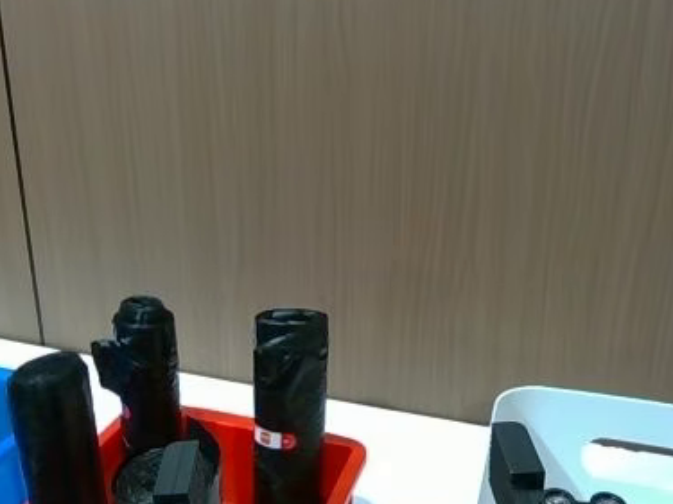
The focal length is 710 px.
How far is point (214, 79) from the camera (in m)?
0.600
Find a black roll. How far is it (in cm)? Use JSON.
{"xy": [291, 338], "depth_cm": 41.9}
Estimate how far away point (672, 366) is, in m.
0.553
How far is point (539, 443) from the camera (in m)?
0.455
